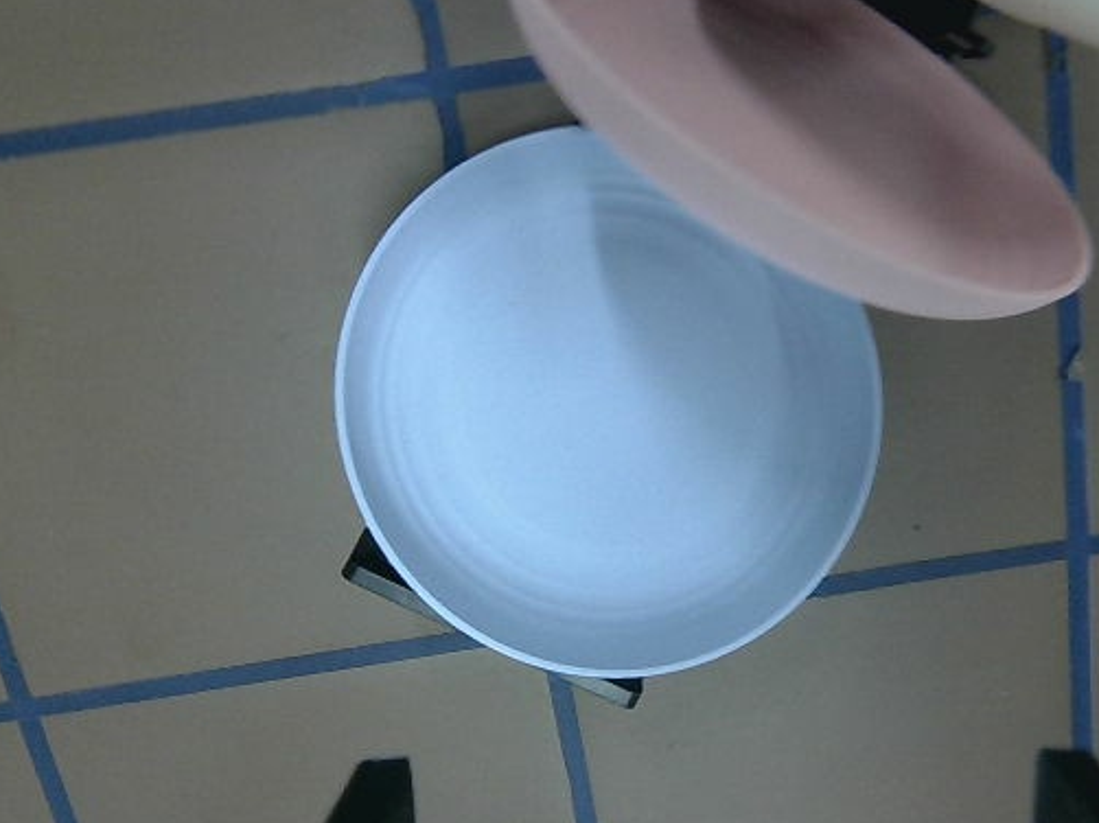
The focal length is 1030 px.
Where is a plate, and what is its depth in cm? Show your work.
Pixel: (609, 423)
Edge pixels: (362, 275), (823, 573)
Span in pixels = √((823 - 362)² + (573 - 275)²) = 549 px
Actual span ≈ 21.1 cm
Depth = focal length · actual span / span in pixels = 1030 · 21.1 / 549 = 39.6 cm
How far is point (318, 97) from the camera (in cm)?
40.3
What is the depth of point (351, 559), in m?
0.427
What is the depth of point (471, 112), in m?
0.407
